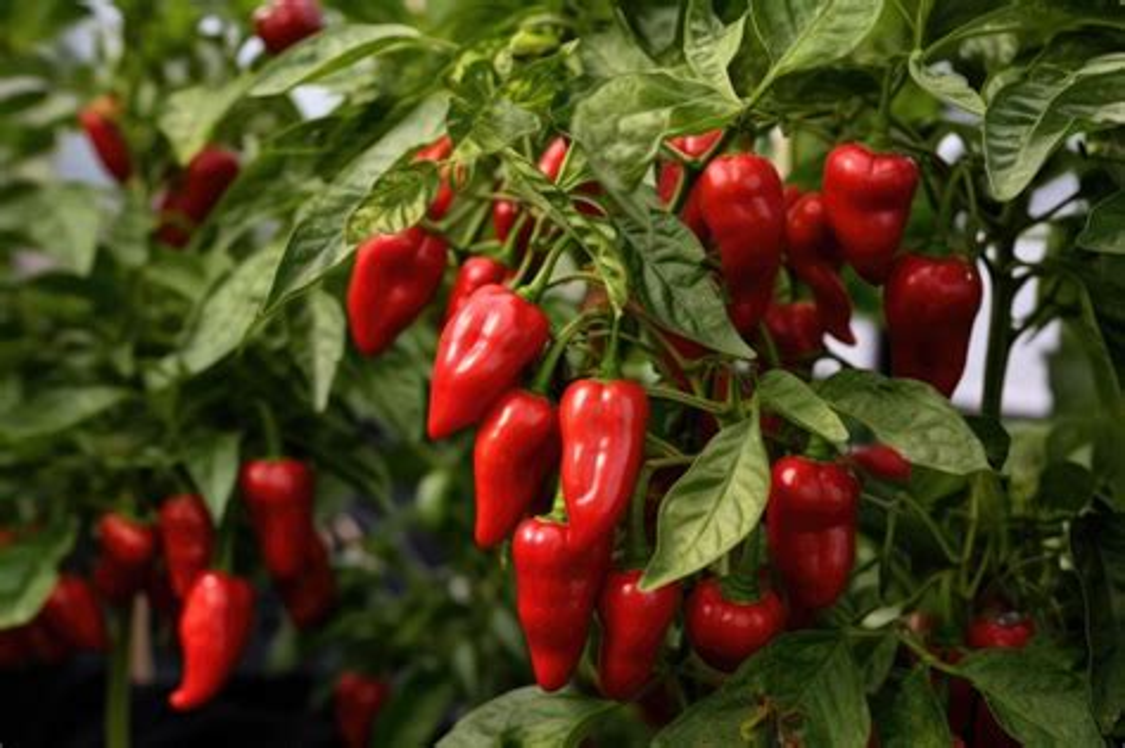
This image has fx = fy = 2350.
> Does the red pepper at pixel (744, 231) measure less than 3 cm from side to side? Yes or no?
no
> Along whichever side is longest, how long is the green leaf at pixel (345, 200) in centimeters?
13.2 cm
> Could a parallel gripper set to 1.7 cm close around the pointed red chili pepper at pixel (601, 454)? Yes or no?
no
> Tell me if the curved pepper at pixel (556, 597) would slide into a 2 cm opening without touching the sides. Yes or no?
no
> how far the red pepper at pixel (744, 231) from the curved pepper at pixel (556, 597)
Use centimeters.
19.3 cm
> What's the distance to the green leaf at pixel (345, 200) from the camera position in centimeters?
114.0 cm
